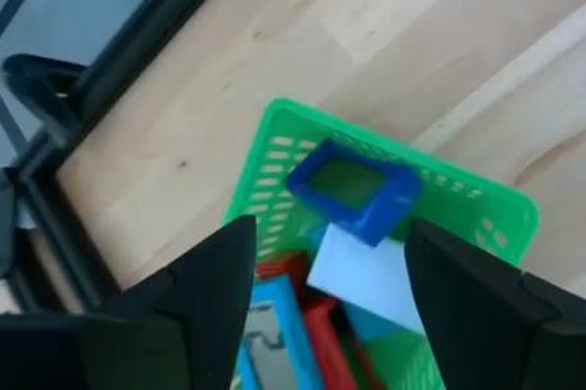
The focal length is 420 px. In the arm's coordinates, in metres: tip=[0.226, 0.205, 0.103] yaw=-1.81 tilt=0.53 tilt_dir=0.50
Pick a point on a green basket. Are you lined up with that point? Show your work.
Green basket: pixel (462, 211)
Where the gripper would land: (380, 210)
Gap right in the image ≈ 0.033 m
Gap up in the image ≈ -0.002 m
Image right, in the arm's axes = (cos(yaw), sin(yaw)) = (cos(-1.81), sin(-1.81)) = (-0.237, -0.972)
Image up, in the arm's axes = (-sin(yaw), cos(yaw)) = (0.972, -0.237)
Move = gap right * image right + gap up * image up = 0.033 * (-0.237, -0.972) + (-0.002) * (0.972, -0.237) = (-0.010, -0.032) m
Target = tip + move = (0.226, 0.205) + (-0.010, -0.032) = (0.216, 0.173) m
Distance to move = sqrt((-0.010)^2 + (-0.032)^2) = 0.034 m
Lined up (within 0.02 m)? 0.034 >= 0.02, so no
